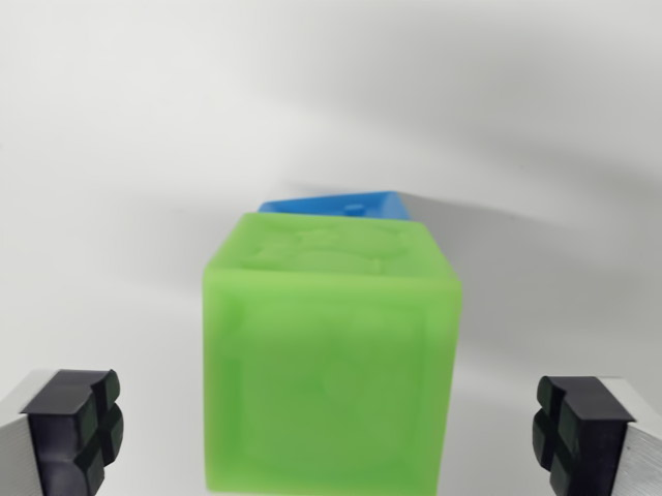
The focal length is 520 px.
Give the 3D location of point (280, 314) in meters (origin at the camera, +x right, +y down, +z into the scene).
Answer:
(-0.012, 0.013, 0.106)

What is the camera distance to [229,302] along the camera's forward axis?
105 millimetres

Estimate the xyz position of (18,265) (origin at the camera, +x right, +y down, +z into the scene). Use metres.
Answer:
(-0.131, 0.006, 0.216)

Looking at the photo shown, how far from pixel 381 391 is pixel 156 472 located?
17.9cm

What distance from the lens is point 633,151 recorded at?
0.20m

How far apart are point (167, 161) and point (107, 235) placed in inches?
1.57

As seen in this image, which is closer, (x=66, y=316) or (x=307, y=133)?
(x=307, y=133)

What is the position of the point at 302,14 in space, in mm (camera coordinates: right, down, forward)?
(-13, -84, 188)

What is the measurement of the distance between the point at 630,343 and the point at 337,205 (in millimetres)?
140

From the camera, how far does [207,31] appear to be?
19.0 centimetres

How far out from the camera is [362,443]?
11.5 cm

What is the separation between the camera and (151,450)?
24.1 centimetres

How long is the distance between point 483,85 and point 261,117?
0.08 meters

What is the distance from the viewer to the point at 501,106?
0.20 metres

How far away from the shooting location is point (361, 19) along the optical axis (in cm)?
18.8

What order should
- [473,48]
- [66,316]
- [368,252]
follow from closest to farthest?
[368,252] < [473,48] < [66,316]

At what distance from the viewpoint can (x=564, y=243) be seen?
21.3 cm

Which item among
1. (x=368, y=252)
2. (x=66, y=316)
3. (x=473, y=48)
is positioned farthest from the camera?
(x=66, y=316)

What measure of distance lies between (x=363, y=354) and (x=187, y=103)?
0.434ft

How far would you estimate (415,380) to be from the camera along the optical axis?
111 millimetres

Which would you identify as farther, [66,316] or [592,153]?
[66,316]

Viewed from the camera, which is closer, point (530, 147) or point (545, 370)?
point (530, 147)
